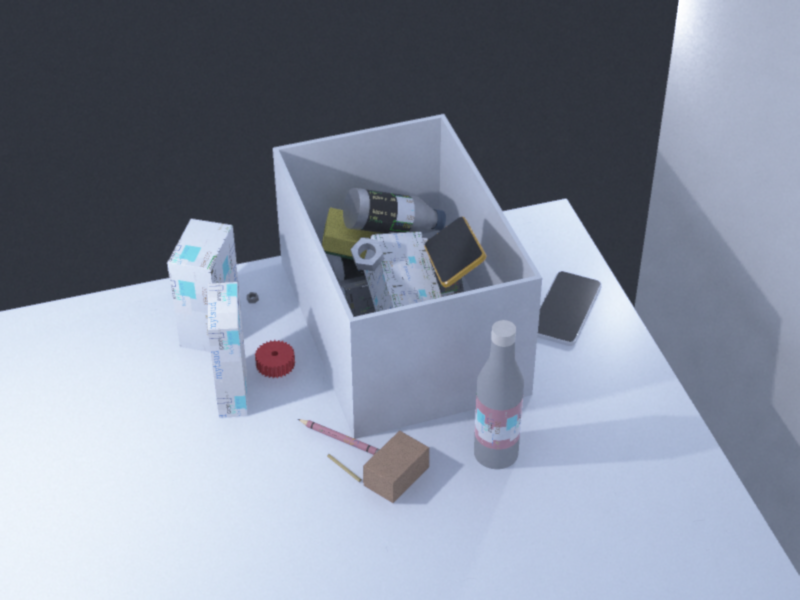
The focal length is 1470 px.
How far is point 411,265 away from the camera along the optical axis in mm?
2019

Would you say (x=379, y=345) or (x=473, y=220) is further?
(x=473, y=220)

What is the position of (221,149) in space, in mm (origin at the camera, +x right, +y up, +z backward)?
(-475, 400, -3905)

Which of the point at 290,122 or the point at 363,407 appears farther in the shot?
the point at 290,122

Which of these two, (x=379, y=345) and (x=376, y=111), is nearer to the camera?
(x=379, y=345)

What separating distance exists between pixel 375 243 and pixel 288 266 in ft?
0.785

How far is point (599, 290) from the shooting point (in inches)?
86.57

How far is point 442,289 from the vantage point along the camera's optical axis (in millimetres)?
2109

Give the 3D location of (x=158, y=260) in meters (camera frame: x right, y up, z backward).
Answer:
(-0.589, 0.096, -3.578)

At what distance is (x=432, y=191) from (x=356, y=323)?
45.9 centimetres

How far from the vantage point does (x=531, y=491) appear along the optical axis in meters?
1.922

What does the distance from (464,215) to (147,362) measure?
1.659 feet

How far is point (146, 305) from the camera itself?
2185 millimetres

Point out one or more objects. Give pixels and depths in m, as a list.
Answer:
- box (396, 466): 1.900 m
- pen (339, 436): 1.980 m

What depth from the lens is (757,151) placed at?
6.701 ft

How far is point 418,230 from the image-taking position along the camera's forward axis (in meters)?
2.131

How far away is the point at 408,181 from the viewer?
2219 millimetres

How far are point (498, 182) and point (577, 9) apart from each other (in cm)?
88.0
